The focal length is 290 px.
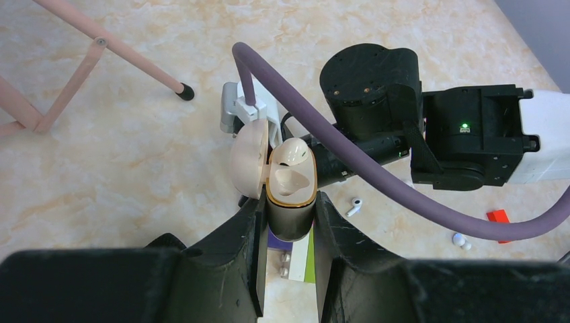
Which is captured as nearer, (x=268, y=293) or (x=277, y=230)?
(x=277, y=230)

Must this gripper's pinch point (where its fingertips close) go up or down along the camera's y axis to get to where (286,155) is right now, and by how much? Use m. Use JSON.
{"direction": "up", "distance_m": 0.022}

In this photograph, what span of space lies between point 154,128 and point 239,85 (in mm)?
198

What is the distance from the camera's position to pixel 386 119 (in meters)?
0.22

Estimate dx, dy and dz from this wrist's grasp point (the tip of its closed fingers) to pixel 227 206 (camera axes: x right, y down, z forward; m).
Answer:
(-0.079, 0.039, 0.222)

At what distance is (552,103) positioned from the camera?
215 mm

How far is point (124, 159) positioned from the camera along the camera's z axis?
14.09 inches

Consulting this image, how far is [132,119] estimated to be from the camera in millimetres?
377

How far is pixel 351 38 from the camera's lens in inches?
20.85

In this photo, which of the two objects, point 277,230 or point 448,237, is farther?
point 448,237

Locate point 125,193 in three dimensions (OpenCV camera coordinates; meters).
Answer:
(-0.197, 0.038, 0.345)

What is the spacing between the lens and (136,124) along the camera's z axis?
1.233 feet

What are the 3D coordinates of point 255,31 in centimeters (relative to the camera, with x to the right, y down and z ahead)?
(-5.6, -21.5, 47.8)

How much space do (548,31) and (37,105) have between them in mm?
1004

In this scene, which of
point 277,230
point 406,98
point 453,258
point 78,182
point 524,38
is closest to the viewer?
point 277,230

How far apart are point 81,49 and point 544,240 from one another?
2.552 feet

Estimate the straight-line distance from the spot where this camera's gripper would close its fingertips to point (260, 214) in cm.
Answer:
4.3

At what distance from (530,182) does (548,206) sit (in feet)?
1.31

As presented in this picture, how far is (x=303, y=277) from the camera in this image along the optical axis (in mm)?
335

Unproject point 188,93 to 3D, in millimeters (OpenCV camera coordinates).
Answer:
(-137, -92, 391)

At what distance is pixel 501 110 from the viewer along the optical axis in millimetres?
228

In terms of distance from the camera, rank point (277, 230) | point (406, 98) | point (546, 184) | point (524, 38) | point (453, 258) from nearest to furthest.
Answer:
point (277, 230), point (406, 98), point (453, 258), point (546, 184), point (524, 38)

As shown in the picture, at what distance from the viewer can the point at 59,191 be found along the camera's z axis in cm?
32.8

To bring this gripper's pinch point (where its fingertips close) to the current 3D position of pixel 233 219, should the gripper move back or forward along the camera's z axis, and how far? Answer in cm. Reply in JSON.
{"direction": "back", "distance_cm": 4.7}

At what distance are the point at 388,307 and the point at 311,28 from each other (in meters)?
0.54

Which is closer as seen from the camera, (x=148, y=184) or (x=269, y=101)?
(x=269, y=101)

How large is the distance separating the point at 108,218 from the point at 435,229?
0.45 metres
